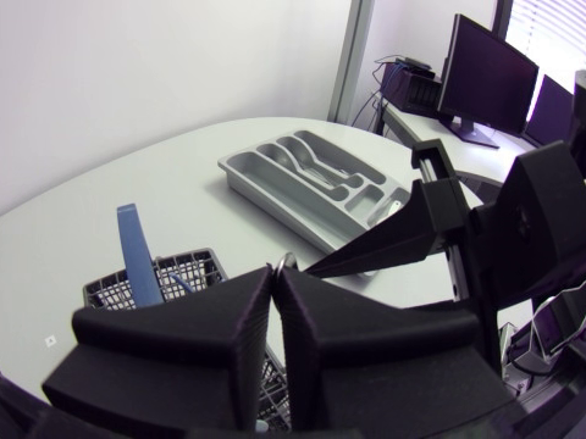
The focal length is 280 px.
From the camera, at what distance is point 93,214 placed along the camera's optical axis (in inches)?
16.98

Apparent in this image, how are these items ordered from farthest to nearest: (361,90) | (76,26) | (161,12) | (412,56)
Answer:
(412,56), (361,90), (161,12), (76,26)

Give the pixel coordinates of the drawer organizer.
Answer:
(310, 183)

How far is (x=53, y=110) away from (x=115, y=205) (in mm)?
264

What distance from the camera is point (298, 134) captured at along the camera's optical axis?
0.682 meters

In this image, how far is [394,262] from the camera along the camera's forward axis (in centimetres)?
14.2

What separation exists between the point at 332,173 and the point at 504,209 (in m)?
0.529

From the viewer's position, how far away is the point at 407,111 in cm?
117.5

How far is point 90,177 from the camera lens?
504mm

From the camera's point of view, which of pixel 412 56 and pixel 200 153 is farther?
pixel 412 56

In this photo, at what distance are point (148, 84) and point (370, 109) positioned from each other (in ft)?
3.922

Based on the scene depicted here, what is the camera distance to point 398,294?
0.423 m

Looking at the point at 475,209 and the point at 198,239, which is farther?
the point at 198,239

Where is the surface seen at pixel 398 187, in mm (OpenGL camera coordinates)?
(239, 70, -589)

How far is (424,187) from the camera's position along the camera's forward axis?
0.129 metres

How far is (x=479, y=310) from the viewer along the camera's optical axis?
0.106 meters

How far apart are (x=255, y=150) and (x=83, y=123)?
1.346 feet

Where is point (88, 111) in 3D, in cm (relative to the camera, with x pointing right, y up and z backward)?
(-45.5, 23.5, -45.9)
